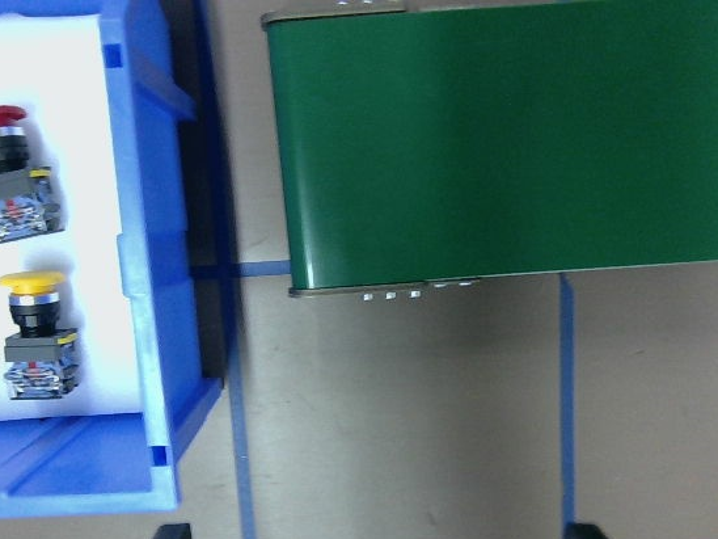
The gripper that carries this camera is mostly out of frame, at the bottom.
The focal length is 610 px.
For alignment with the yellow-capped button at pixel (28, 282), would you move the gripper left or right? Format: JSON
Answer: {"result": "left"}
